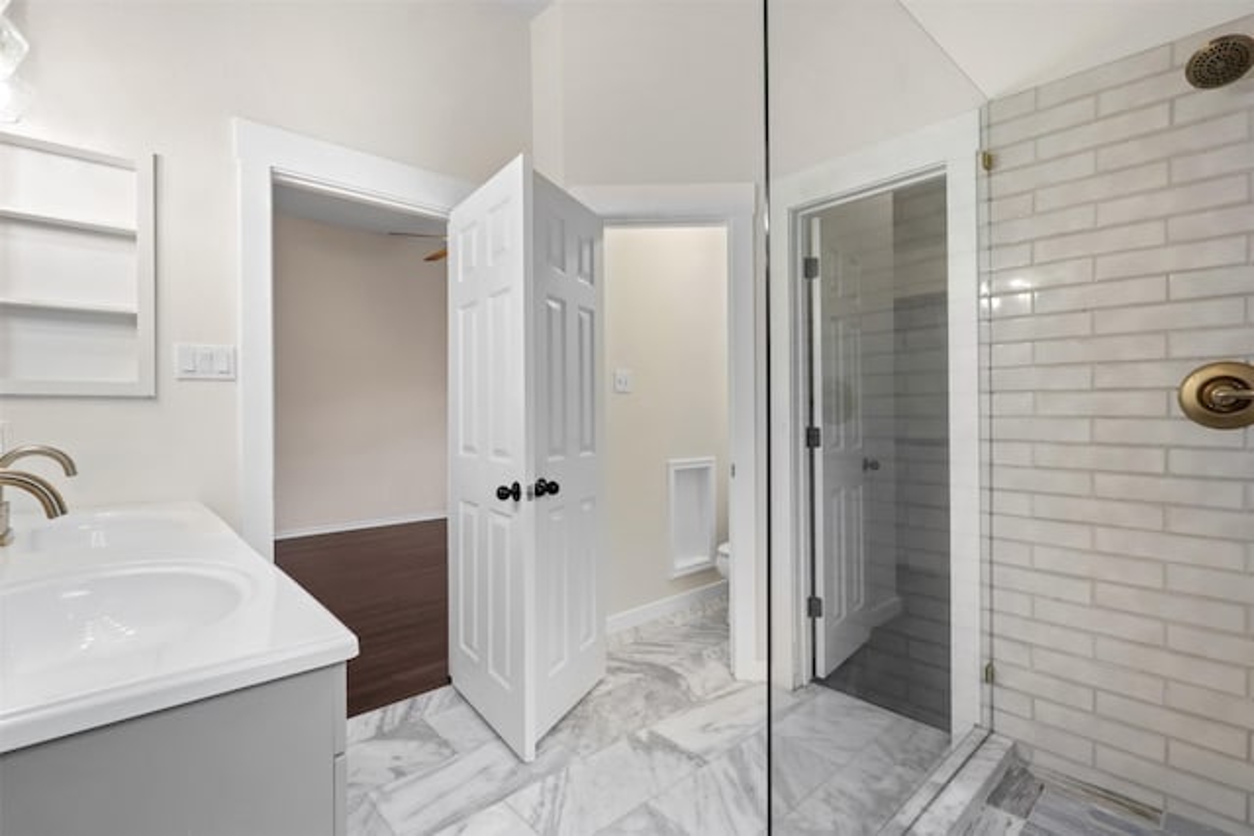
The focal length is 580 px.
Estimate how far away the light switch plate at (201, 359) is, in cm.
177.1
